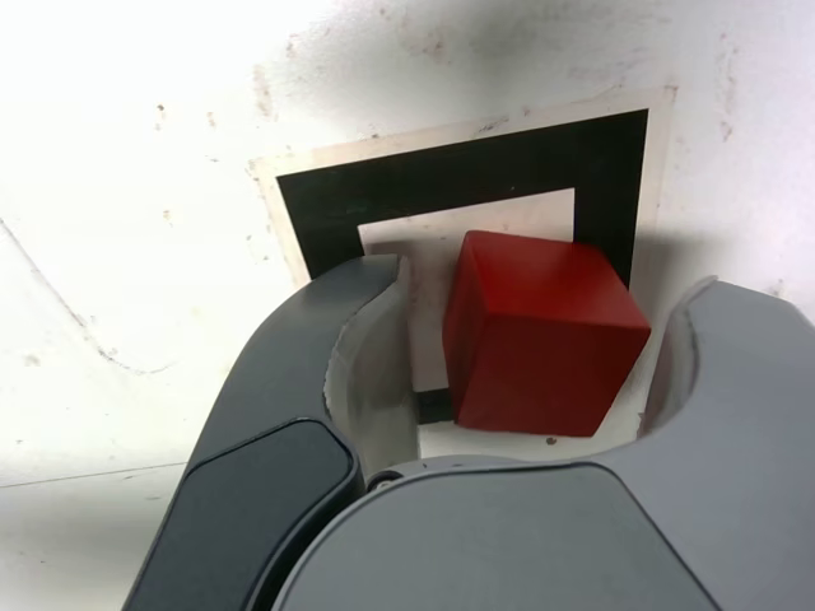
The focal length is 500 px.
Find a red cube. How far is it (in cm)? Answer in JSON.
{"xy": [548, 334], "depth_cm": 11.6}
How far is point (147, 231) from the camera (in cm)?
14.0
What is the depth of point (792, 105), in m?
0.125
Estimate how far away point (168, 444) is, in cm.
19.6
